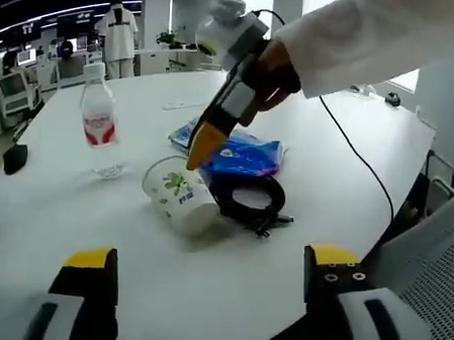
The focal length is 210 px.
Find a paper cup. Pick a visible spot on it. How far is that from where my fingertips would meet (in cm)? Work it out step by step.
Where the fingertips would meet: pixel (207, 237), depth: about 12.4 cm
Paper cup: pixel (177, 189), depth: about 22.2 cm
Ahead = object depth - fingertip depth = 22.2 - 12.4 = 9.8 cm
Right of the fingertips: about -3.4 cm
Down from the fingertips: about -1.4 cm
Total distance = sqrt(ahead^2 + right^2 + down^2) = sqrt(9.8^2 + (-3.4)^2 + (-1.4)^2) = 10.5 cm
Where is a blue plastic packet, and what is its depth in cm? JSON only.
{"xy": [244, 154], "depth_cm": 33.9}
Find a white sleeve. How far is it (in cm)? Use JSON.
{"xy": [370, 17], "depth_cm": 13.4}
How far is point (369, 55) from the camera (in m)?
0.16
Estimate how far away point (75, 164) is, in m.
0.34
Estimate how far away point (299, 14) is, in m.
2.39
